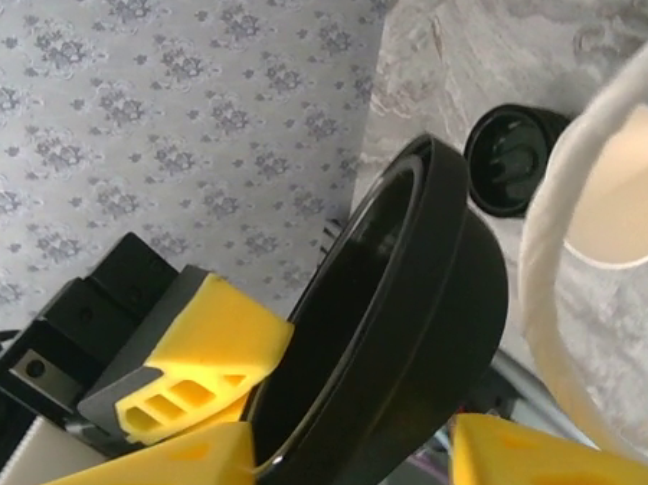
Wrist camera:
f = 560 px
how far is it the spot at pixel (340, 5) to the spot at pixel (123, 279)
In cm, please. A rough figure will do. The direct distance between the spot at pixel (340, 5) and the spot at pixel (123, 279) works out to 61 centimeters.
distance camera the spot at pixel (123, 279)
In cm, please. A rough figure will do. In this image, the depth of the spot at pixel (123, 279) is roughly 21 centimeters.
From where this photo was taken, how far away is the spot at pixel (20, 373)? In cm, please. A rough figure will do. Along the camera's viewing axis, the spot at pixel (20, 373) is 19 centimeters out.
What's the distance between the spot at pixel (110, 386) and the spot at pixel (367, 281)? In cm, please. A rough figure will do. A straight line from the spot at pixel (110, 386) to the spot at pixel (367, 281) would be 8 centimeters long.
Along the viewing direction, how far away is the spot at pixel (395, 445)? In cm, please. A rough figure will do. The camera is separated from the spot at pixel (395, 445) by 10 centimeters.
distance from the spot at pixel (216, 410) to the spot at pixel (20, 373)? In cm, please. A rough figure will do. The direct distance between the spot at pixel (216, 410) and the spot at pixel (20, 373) works out to 7 centimeters.
